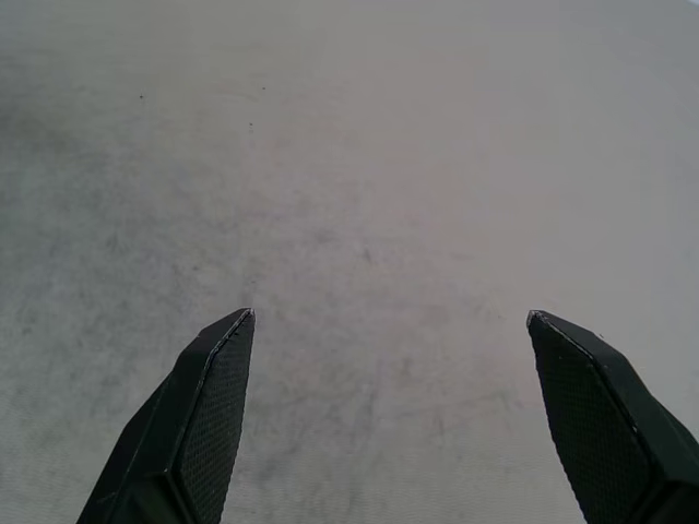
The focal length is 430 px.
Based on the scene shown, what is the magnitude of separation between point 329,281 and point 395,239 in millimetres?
42

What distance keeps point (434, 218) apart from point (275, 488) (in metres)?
0.143

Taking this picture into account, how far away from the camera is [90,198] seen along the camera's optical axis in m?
0.194

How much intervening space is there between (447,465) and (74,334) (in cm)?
13.5

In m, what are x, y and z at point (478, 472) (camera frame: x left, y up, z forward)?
(-0.044, -0.068, 0.138)

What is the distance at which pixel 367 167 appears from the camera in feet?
0.786

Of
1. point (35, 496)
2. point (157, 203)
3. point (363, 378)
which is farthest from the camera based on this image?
point (157, 203)

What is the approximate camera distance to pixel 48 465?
0.125m

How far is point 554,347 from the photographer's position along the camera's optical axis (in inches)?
3.62

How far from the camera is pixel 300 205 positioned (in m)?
0.212

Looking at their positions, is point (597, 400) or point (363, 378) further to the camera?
point (363, 378)

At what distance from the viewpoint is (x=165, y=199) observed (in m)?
0.201

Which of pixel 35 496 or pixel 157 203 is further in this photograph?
pixel 157 203

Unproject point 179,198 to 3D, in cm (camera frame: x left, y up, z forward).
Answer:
(7.7, 3.0, 20.2)

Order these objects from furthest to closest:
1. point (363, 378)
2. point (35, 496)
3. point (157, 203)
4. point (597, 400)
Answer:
1. point (157, 203)
2. point (363, 378)
3. point (35, 496)
4. point (597, 400)

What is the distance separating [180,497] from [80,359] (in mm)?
105

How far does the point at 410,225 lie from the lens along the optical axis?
0.699 feet

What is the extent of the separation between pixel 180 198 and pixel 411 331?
0.401 ft

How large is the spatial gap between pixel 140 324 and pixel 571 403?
0.140 metres

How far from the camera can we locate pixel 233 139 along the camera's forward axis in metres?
0.238

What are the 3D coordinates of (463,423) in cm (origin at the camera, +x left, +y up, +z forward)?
(-4.1, -5.6, 14.9)

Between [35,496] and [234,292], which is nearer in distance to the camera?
[35,496]

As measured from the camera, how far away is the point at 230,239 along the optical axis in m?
0.190
